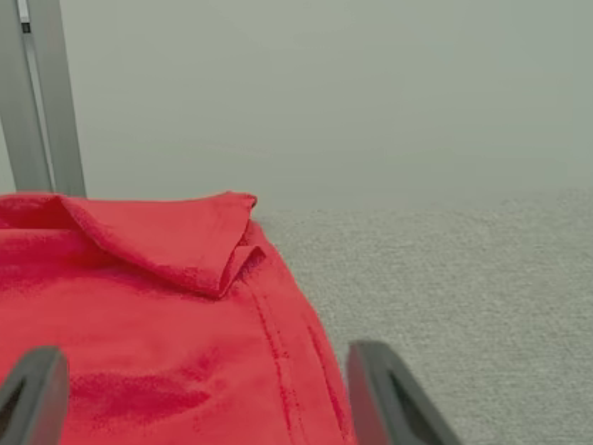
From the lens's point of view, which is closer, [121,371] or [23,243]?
[121,371]

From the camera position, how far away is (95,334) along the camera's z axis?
0.965 ft

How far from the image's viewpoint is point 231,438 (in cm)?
24.3

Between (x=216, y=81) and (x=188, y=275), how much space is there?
0.415 meters

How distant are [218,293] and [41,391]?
0.771 ft

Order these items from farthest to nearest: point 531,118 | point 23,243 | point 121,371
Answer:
1. point 531,118
2. point 23,243
3. point 121,371

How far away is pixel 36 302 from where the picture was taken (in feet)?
1.036

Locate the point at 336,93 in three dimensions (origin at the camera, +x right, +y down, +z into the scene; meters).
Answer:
(0.036, -0.126, 0.733)

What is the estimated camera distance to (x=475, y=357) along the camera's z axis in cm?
30.6

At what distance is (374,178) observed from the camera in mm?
777

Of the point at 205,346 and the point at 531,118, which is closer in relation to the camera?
the point at 205,346

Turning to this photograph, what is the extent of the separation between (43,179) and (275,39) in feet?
0.906

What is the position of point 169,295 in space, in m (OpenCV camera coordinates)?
(-0.060, 0.034, 0.329)

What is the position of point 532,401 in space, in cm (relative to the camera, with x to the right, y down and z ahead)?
(9.0, 6.9, 28.2)

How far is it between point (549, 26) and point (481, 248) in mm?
412

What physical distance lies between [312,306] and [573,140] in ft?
1.803

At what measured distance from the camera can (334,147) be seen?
757 millimetres

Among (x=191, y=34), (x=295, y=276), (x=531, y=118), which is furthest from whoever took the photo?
(x=531, y=118)

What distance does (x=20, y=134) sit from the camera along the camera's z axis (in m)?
0.703

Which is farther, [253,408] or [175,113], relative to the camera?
[175,113]

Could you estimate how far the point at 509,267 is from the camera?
1.254 ft

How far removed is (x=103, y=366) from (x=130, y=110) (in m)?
0.481

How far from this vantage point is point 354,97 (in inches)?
29.00
